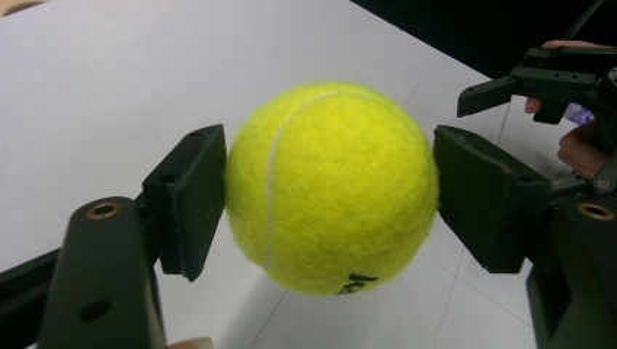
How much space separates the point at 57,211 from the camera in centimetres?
17.9

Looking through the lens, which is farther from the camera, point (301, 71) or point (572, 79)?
point (301, 71)

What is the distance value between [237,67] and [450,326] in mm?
256

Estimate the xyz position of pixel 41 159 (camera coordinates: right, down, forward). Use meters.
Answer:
(-0.164, -0.010, 0.193)

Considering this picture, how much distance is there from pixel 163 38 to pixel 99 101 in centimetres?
8.5

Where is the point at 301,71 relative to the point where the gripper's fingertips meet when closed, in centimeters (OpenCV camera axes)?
(-1.1, -9.1, 18.5)

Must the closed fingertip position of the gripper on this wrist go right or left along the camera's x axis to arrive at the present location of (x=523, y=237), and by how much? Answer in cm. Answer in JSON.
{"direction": "right", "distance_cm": 4.9}

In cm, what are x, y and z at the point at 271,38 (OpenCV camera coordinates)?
(-3.6, -13.4, 30.9)

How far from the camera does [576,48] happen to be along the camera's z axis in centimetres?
22.2

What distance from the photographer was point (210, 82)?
0.849ft

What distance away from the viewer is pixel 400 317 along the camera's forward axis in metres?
0.195

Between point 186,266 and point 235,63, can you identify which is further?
point 235,63

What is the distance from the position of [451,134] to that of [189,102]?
20.3 cm

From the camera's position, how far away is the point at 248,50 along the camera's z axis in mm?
291

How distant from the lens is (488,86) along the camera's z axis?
0.772 ft

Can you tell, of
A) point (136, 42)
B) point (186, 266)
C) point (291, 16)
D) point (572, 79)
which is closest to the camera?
point (186, 266)

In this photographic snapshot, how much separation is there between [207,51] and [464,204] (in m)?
0.257

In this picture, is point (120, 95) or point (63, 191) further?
point (120, 95)

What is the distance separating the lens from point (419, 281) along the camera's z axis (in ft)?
0.692

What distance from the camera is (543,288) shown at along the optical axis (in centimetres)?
7.1

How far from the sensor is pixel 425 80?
33.3 centimetres

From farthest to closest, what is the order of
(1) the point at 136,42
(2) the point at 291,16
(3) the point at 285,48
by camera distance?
(2) the point at 291,16 → (3) the point at 285,48 → (1) the point at 136,42

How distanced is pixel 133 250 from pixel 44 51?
0.263m

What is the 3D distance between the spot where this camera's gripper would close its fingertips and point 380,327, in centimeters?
13.2

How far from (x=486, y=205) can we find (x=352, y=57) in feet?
0.898

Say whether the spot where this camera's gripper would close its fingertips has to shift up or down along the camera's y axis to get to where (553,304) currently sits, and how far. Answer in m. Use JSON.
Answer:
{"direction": "down", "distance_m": 0.033}

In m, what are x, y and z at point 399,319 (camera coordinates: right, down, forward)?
(0.056, 0.090, 0.195)
